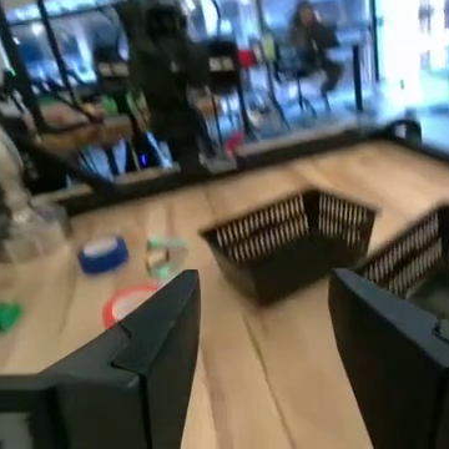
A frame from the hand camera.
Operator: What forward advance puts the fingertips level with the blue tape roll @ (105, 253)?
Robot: 357 millimetres
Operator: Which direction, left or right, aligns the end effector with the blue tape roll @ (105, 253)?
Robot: left
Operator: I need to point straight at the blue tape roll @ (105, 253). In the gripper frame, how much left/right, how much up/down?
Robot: 170 millimetres to the left, then 153 millimetres down
